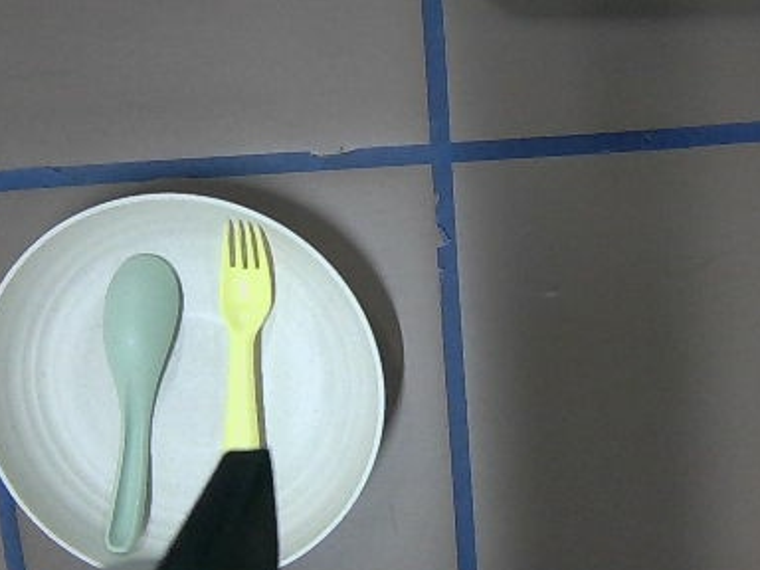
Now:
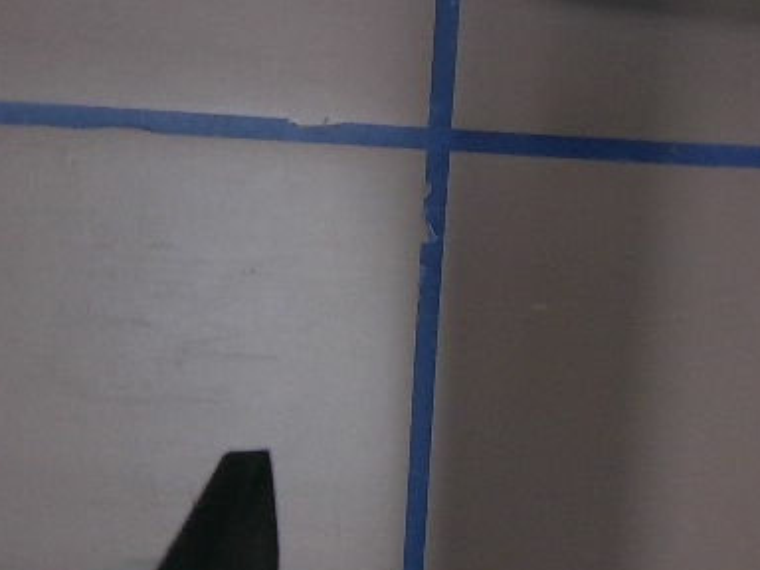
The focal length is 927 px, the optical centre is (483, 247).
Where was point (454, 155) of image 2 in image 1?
[456, 165]
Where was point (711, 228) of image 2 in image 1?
[693, 204]
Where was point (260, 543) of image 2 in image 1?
on the gripper
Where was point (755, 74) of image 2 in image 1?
[710, 62]
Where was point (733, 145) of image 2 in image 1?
[701, 127]
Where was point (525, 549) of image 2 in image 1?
[566, 522]
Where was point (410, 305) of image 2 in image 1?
[434, 305]
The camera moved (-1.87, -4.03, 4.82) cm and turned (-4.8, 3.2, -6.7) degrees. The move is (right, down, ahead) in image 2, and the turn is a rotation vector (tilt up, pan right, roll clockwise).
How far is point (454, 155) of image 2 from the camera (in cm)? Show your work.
Same point in image 1: (456, 165)
Lens distortion: small
Without the rotation = (456, 165) rotated by (4.8, -3.2, 6.7) degrees = (418, 80)
Shift in y = 80 − 155 = -75 px
Pixels from centre = 80 − 247 = -167 px
Depth = (focal length × move down − pixels from centre × move ahead) ÷ shift = (927 × (-4.03) − (-167) × 4.82) ÷ (-75) = (-3735.81 − (-804.94)) ÷ (-75) = -2930.87 ÷ (-75) = 39.1 cm
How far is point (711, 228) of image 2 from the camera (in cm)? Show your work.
Same point in image 1: (693, 204)
Lens distortion: small
Without the rotation = (693, 204) rotated by (4.8, -3.2, 6.7) degrees = (648, 149)
Shift in y = 149 − 228 = -79 px
Pixels from centre = 149 − 247 = -98 px
Depth = (focal length × move down − pixels from centre × move ahead) ÷ shift = (927 × (-4.03) − (-98) × 4.82) ÷ (-79) = (-3735.81 − (-472.36)) ÷ (-79) = -3263.45 ÷ (-79) = 41.3 cm
